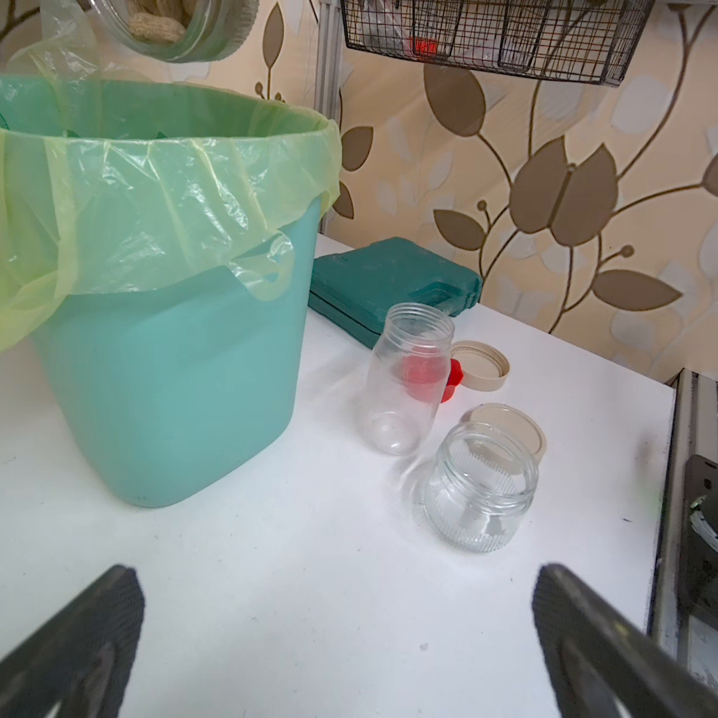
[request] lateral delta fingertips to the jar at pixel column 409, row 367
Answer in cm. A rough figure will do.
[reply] right 6 cm
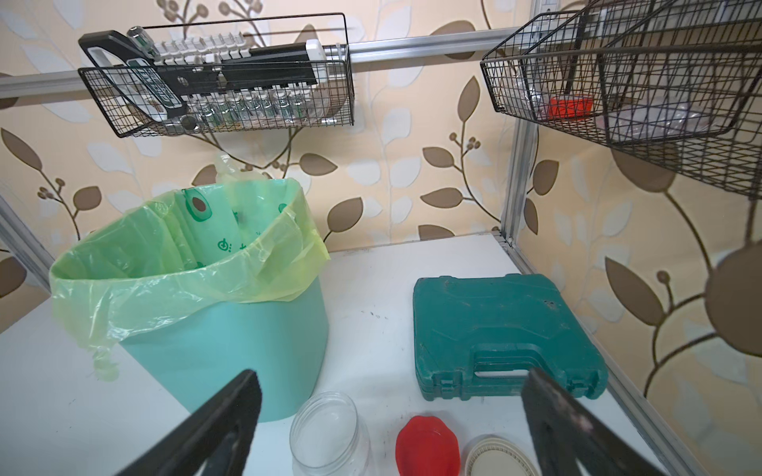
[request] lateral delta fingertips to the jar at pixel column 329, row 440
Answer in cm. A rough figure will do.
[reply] left 5 cm
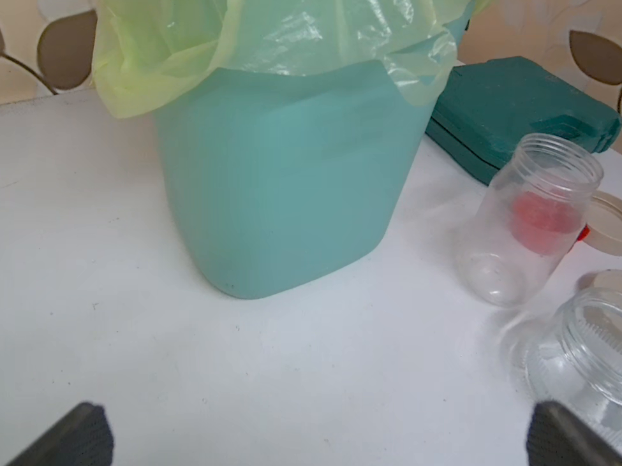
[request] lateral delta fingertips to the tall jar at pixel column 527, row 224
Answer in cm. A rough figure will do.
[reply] right 16 cm
